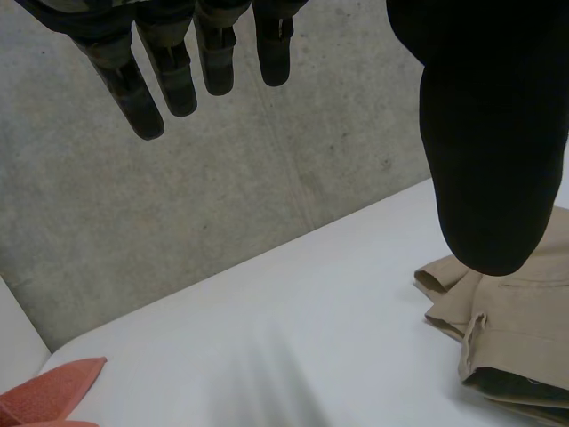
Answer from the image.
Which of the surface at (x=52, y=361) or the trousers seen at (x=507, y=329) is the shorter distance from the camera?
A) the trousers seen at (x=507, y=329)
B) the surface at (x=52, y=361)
A
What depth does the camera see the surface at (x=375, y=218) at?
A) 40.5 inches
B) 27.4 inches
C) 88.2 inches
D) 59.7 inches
B
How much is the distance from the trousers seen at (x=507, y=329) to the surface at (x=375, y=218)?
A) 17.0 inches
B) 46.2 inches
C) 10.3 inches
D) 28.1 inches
A
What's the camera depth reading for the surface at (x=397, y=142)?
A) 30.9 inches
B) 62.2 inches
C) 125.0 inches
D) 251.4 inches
A
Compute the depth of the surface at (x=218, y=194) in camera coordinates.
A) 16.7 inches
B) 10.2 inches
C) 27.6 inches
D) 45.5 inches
C
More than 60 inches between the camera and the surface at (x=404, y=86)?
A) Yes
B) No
B
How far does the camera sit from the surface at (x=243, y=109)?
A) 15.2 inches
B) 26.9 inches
B
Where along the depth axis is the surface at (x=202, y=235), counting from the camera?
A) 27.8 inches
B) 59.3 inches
A
